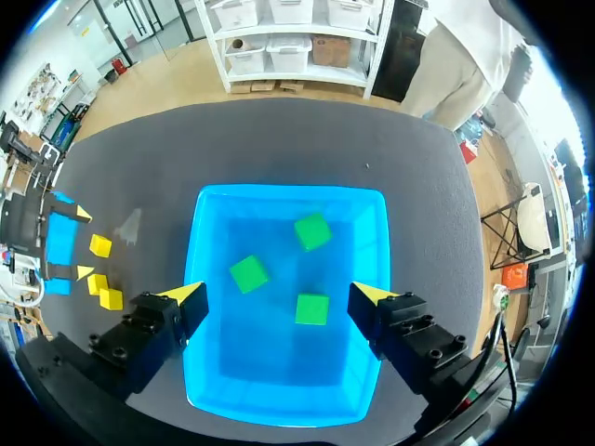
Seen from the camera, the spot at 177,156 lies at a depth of 28 cm.
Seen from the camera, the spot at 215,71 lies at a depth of 147 cm.
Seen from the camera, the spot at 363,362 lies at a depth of 14 cm.
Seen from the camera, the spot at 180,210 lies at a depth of 25 cm.
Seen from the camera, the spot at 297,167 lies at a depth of 25 cm.
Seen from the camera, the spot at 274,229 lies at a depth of 23 cm.
